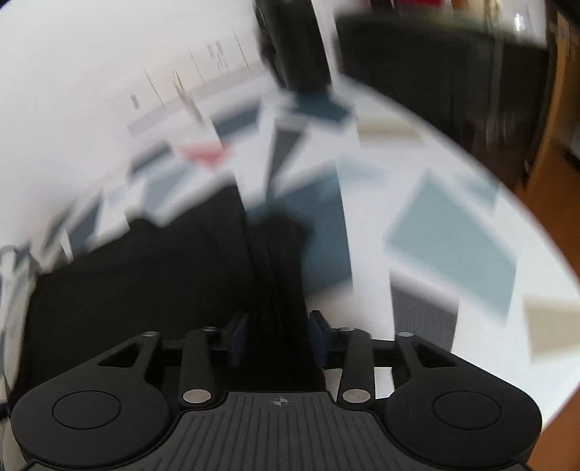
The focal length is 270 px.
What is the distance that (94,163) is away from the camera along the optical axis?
0.432m

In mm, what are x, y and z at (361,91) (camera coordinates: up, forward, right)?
(279, 393, 147)

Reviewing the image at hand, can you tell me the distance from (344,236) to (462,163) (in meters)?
0.176

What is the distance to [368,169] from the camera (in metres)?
0.278

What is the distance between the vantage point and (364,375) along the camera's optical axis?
6.6cm

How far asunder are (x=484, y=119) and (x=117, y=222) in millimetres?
560

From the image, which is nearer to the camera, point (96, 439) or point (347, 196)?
point (96, 439)

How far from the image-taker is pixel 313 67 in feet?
1.232

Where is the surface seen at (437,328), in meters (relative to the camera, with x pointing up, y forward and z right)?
(-0.056, 0.169, 0.119)

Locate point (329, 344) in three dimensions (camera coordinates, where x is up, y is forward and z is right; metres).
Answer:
(-0.033, 0.093, 0.019)

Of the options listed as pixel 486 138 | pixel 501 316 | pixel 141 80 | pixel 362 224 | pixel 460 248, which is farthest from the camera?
pixel 141 80

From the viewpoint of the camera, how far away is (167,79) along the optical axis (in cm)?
38.4

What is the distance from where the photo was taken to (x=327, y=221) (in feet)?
0.830

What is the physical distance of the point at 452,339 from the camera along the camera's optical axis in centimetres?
16.1

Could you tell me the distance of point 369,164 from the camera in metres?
0.282

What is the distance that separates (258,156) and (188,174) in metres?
0.110

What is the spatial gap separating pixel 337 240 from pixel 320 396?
0.626 ft

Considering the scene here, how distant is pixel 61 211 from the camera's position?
456 mm

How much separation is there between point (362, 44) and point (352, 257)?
0.377m

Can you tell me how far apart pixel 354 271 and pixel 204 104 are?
1.389ft

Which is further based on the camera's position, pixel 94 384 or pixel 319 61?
pixel 319 61

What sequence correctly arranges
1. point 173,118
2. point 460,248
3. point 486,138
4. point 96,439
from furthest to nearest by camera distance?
point 173,118 > point 486,138 > point 460,248 > point 96,439
